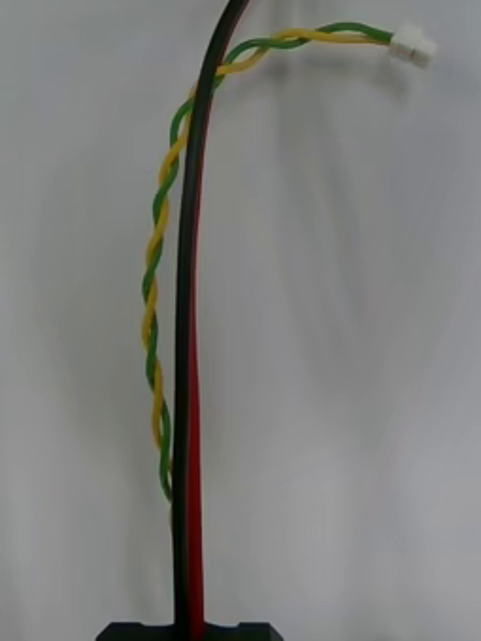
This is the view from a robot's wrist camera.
Pixel x=319, y=213 or pixel x=478, y=640: which one is nearer the camera? Pixel x=319, y=213
Depth estimate for pixel x=189, y=4, please. 10.6 centimetres
Give an estimate of the distance between pixel x=99, y=31 and pixel x=293, y=298. 5.1 centimetres
How far off is pixel x=459, y=16 from whoever took this picture? 10.5 centimetres
From this vantage point, how far off is pixel x=293, y=298? 12.1 centimetres
How far is pixel x=459, y=16 away from pixel x=315, y=312? 4.8 centimetres
Checking: how far is pixel x=315, y=312 from my camera right now? 12.1 centimetres
